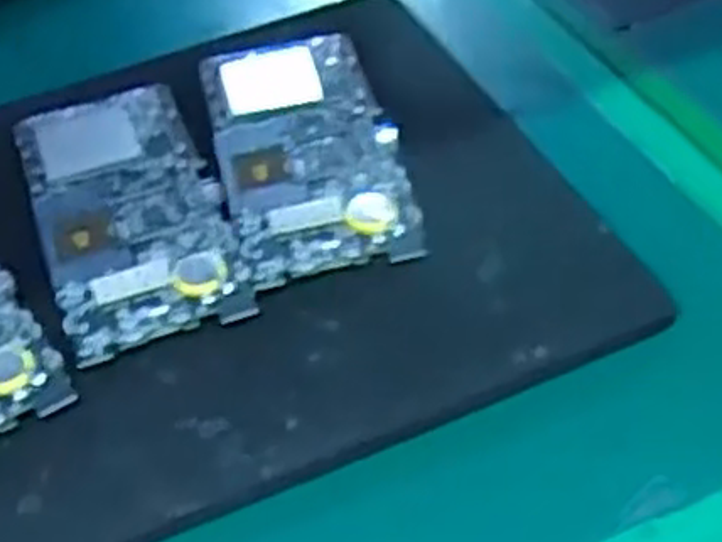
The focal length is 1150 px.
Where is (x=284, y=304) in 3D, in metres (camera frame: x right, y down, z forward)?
(-0.029, 0.013, 0.437)

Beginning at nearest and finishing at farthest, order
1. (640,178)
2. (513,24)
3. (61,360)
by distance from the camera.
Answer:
(61,360), (640,178), (513,24)

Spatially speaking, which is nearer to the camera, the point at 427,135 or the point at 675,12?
the point at 427,135

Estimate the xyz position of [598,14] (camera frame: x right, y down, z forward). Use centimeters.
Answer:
(11.8, -12.8, 57.8)

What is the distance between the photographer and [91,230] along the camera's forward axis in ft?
1.521

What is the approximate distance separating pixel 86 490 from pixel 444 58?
0.274 metres

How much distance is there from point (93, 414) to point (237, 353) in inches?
2.21

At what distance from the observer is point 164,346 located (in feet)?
1.400

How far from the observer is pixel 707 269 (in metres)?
0.448

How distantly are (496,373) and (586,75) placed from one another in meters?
0.187

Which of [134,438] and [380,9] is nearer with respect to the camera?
[134,438]

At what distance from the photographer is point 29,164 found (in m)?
0.498

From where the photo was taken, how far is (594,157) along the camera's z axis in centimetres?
49.4

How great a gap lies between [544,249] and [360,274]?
74 mm

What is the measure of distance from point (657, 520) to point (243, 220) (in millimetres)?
198

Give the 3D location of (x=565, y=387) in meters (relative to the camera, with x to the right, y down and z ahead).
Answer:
(0.075, 0.042, 0.419)

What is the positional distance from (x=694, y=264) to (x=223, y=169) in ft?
0.645

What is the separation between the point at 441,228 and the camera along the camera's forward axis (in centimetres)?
46.2

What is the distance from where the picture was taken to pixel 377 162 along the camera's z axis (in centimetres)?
48.8

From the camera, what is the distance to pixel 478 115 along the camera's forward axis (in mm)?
516

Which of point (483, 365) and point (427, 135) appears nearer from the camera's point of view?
point (483, 365)

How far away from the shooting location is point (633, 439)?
15.88 inches

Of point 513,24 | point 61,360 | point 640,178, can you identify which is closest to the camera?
point 61,360
